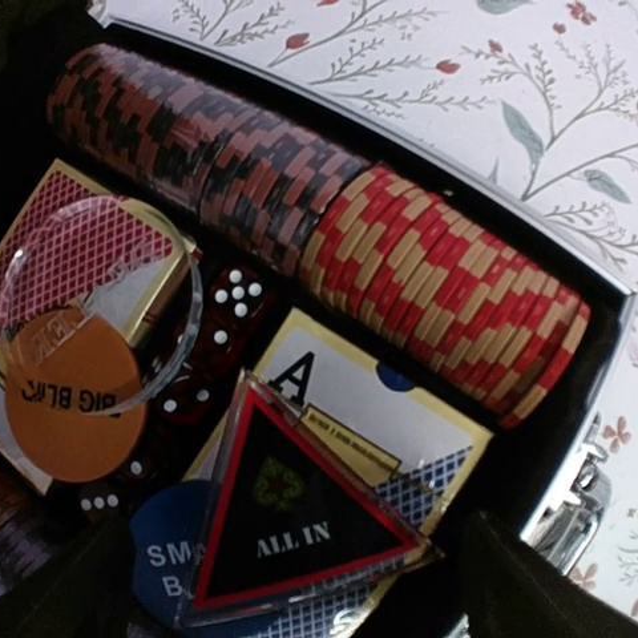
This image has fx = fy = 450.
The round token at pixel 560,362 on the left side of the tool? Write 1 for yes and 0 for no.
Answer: 0
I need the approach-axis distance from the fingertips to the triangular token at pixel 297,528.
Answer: ~7 mm
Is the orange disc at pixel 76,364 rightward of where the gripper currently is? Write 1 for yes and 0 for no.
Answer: 0
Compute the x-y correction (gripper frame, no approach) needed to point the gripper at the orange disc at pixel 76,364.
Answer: 60 mm to the left; 26 mm up
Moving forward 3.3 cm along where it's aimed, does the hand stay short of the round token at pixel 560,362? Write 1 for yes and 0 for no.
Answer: 0
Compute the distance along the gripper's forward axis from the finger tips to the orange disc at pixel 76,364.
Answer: ~34 mm
